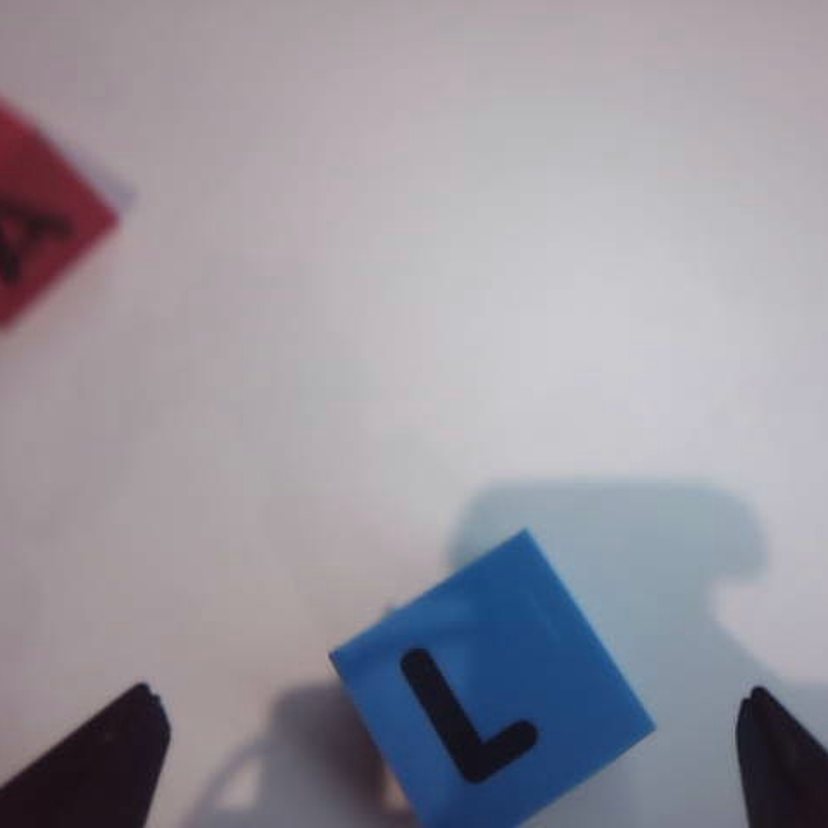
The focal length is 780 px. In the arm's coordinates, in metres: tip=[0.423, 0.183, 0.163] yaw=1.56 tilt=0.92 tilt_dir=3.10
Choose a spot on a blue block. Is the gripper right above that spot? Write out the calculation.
Blue block: pixel (494, 699)
Spot straight below the gripper: (470, 715)
Gap right in the picture ≈ 0.005 m
Gap up in the picture ≈ 0.003 m
Picture right, in the arm's axes = (cos(yaw), sin(yaw)) = (cos(1.56), sin(1.56)) = (0.011, 1.000)
Picture up, in the arm's axes = (-sin(yaw), cos(yaw)) = (-1.000, 0.011)
Move = gap right × picture right + gap up × picture up = 0.005 × (0.011, 1.000) + 0.003 × (-1.000, 0.011) = (-0.003, 0.005) m
Goal = tip + move = (0.423, 0.183) + (-0.003, 0.005) = (0.420, 0.188) m
Length of the move = √((-0.003)² + 0.005²) = 0.006 m
Lined up (within 0.02 m)? 0.006 < 0.02, so yes
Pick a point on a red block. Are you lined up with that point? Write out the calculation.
Red block: pixel (38, 216)
Spot straight below the gripper: (470, 715)
Gap right in the picture ≈ -0.132 m
Gap up in the picture ≈ 0.132 m
Picture right, in the arm's axes = (cos(yaw), sin(yaw)) = (cos(1.56), sin(1.56)) = (0.011, 1.000)
Picture up, in the arm's axes = (-sin(yaw), cos(yaw)) = (-1.000, 0.011)
Move = gap right × picture right + gap up × picture up = -0.132 × (0.011, 1.000) + 0.132 × (-1.000, 0.011) = (-0.133, -0.131) m
Goal = tip + move = (0.423, 0.183) + (-0.133, -0.131) = (0.290, 0.052) m
Length of the move = √((-0.133)² + (-0.131)²) = 0.187 m
Lined up (within 0.02 m)? 0.187 ≥ 0.02, so no
